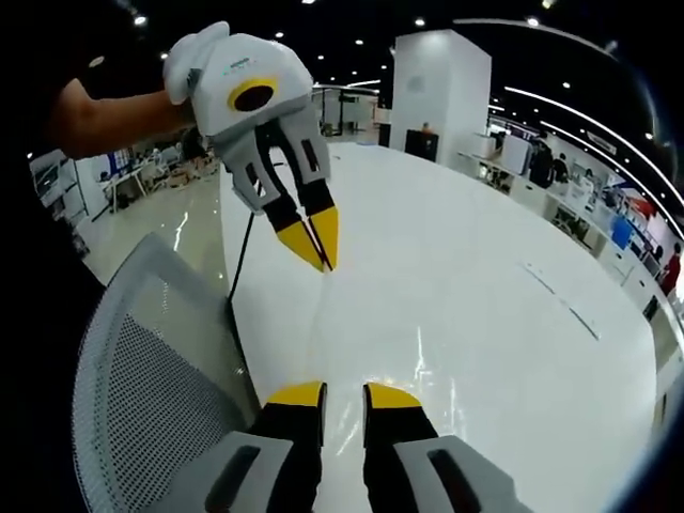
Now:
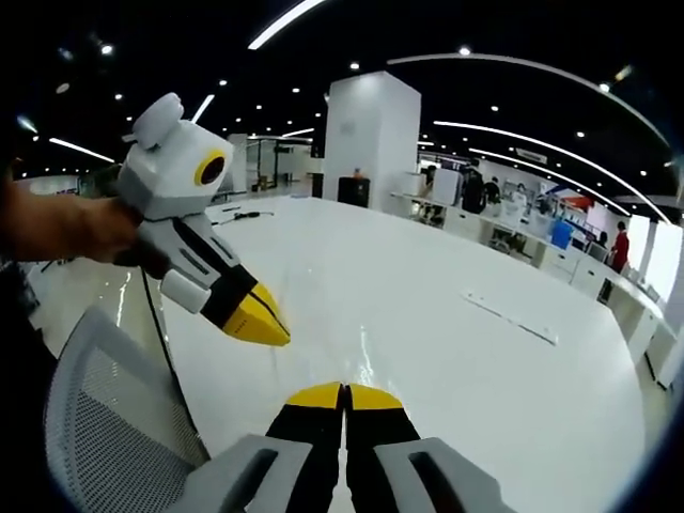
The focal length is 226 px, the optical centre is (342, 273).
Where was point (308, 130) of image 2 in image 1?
[374, 82]
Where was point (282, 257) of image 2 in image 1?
[348, 199]
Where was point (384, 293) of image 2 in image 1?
[447, 246]
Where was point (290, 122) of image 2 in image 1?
[354, 72]
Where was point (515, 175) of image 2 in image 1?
[584, 159]
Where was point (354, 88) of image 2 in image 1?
[421, 43]
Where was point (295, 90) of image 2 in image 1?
[358, 42]
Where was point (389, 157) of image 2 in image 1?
[459, 116]
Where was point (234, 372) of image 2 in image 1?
[291, 304]
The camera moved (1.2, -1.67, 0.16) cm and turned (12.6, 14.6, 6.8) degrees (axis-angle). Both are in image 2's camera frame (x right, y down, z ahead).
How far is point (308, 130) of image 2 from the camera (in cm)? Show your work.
Match in image 1: (374, 82)
Lens distortion: too large to triangulate
Depth by eye ≈ 494.6 cm
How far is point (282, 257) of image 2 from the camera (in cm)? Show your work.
Match in image 1: (348, 199)
Lens distortion: small
With the camera's turn undone = (348, 199) rotated by (-12.6, -14.6, -6.8) degrees = (285, 253)
Shift in y = 253 - 257 = -4 px, too small to triangulate
Depth by eye ≈ 63.4 cm
